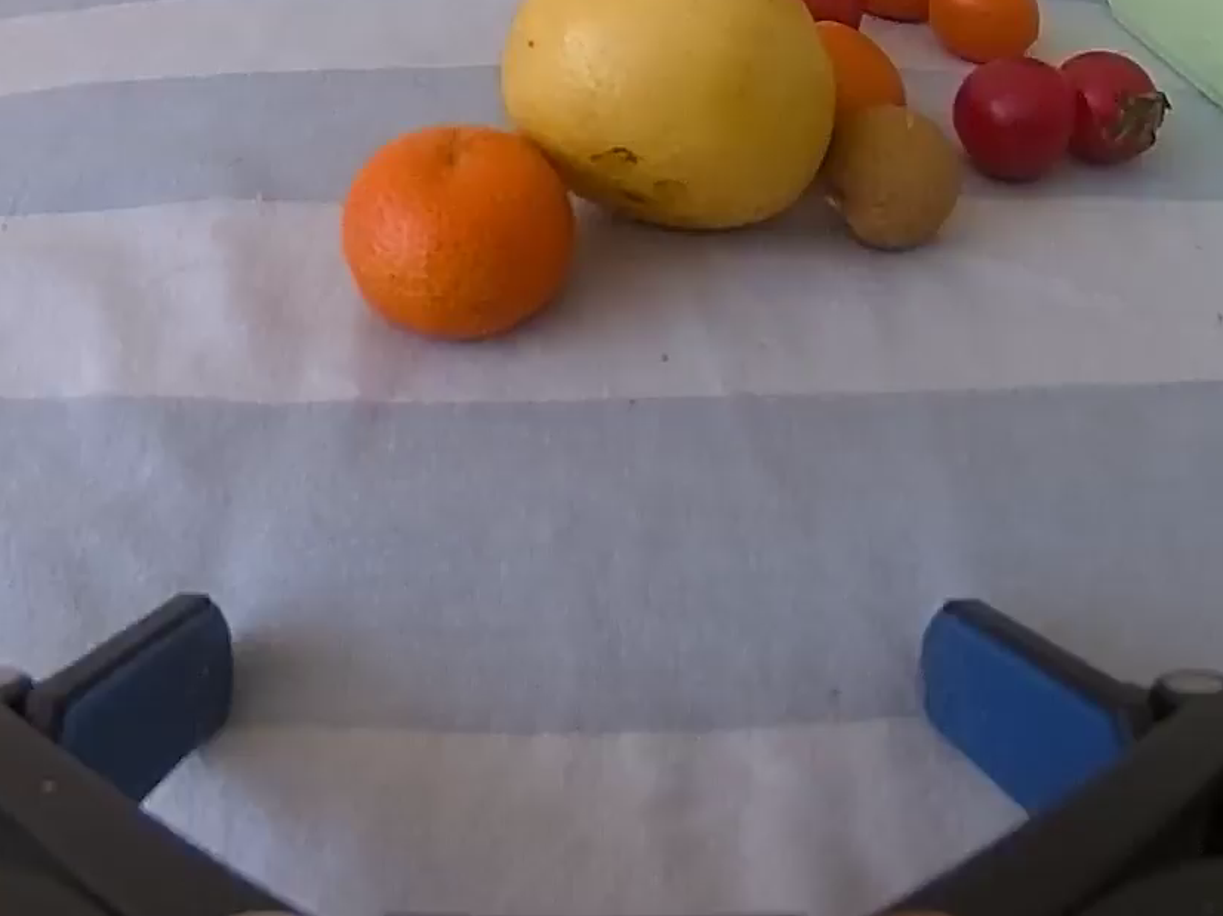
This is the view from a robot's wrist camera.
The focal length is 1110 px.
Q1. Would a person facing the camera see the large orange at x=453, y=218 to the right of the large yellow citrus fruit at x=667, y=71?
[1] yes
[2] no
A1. 1

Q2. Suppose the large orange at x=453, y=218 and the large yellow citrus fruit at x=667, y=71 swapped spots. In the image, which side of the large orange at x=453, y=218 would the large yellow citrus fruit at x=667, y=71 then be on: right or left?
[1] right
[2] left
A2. 2

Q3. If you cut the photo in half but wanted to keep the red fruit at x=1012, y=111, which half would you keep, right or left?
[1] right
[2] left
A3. 1

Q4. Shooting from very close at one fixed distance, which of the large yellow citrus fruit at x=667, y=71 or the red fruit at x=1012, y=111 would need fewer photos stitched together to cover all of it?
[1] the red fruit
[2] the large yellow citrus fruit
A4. 1

